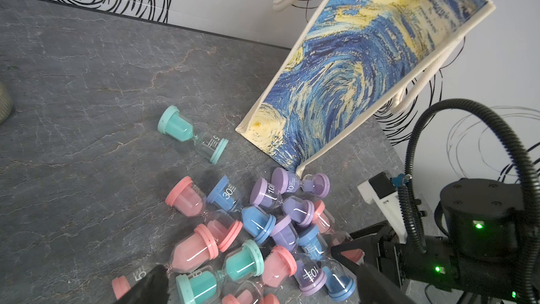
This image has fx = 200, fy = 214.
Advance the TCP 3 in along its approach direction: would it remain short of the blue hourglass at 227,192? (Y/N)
Y

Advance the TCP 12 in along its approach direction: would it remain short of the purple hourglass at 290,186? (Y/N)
N

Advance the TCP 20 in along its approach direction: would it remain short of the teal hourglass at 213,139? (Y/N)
N

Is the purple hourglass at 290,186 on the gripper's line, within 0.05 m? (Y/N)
N

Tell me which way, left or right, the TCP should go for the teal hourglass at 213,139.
left

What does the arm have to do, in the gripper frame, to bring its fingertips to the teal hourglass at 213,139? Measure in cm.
7 left, 3 down, 23 forward

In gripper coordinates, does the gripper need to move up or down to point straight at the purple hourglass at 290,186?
down

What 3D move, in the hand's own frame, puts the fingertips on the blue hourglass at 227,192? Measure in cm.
5 left, 8 down, 17 forward

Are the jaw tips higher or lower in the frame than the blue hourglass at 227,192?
lower

